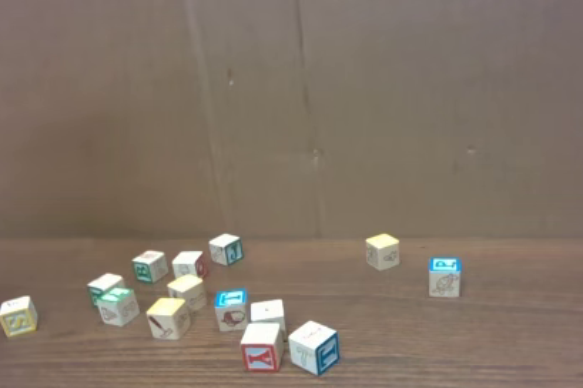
1. Determine the distance from the whitish cube at pixel (17,314) to the Y-printed cube at pixel (314,337).
roughly 338 millimeters
2. Can you see whether the whitish cube at pixel (17,314) or the Y-printed cube at pixel (314,337) is farther from the camera?
The whitish cube is the farther one.
3. Determine whether the Y-printed cube at pixel (314,337) is wider than 20 millimeters. Write 1 for yes and 0 for no.
1
